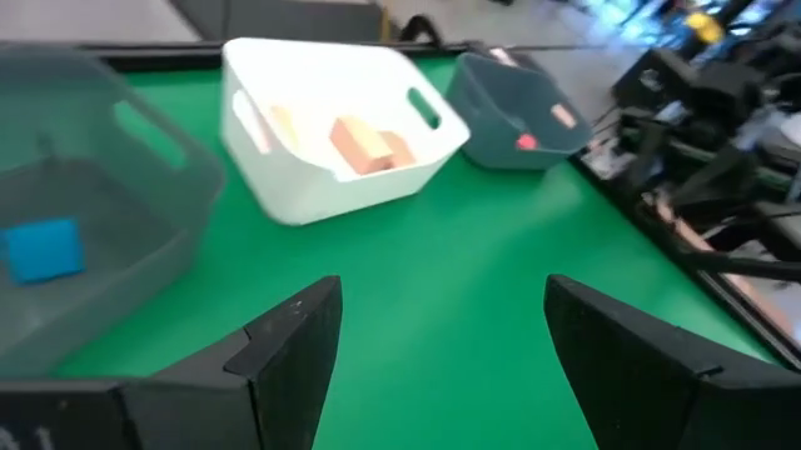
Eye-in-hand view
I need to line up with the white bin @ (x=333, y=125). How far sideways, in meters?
0.079 left
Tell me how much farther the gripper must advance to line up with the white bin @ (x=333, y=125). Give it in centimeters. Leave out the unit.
30.6
